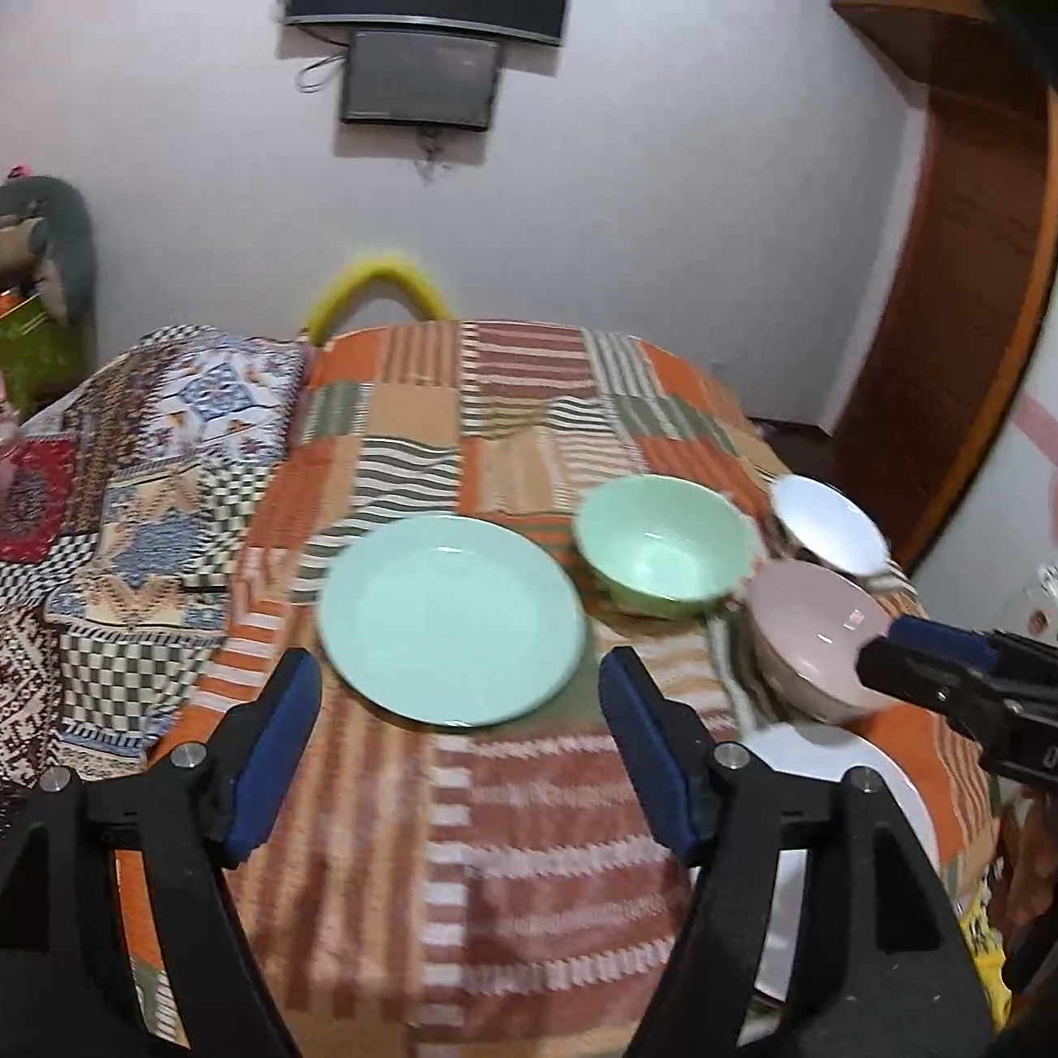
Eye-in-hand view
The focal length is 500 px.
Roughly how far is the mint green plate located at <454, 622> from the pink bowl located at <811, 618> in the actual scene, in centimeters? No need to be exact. 29 cm.
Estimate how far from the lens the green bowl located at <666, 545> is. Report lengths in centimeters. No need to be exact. 41 cm.
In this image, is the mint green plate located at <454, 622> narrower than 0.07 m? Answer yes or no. No.
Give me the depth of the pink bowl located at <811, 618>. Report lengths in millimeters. 334 mm.
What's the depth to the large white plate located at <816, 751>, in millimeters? 247 mm.
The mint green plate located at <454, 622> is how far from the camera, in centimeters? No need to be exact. 36 cm.
